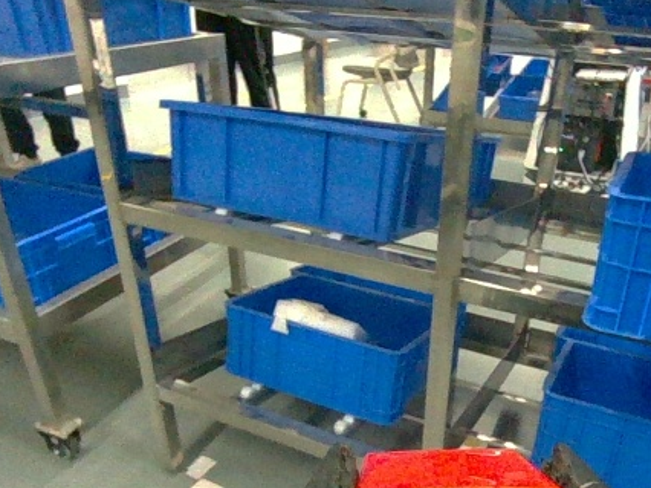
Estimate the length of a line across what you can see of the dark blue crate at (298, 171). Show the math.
Real span ≈ 17.2 cm
Edge pixels: (293, 220), (305, 115)
Span in pixels = √((305 − 293)² + (220 − 115)²) = 106 px
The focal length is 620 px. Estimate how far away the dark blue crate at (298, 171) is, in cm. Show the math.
Distance from the camera = focal length × real span / span in pixels = 620 × 17.2 / 106 = 100.6 cm
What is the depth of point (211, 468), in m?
1.499
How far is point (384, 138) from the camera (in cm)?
92.6
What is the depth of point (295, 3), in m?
1.063
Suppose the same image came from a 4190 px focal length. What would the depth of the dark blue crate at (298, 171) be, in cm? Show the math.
Distance from the camera = focal length × real span / span in pixels = 4190 × 17.2 / 106 = 679.9 cm
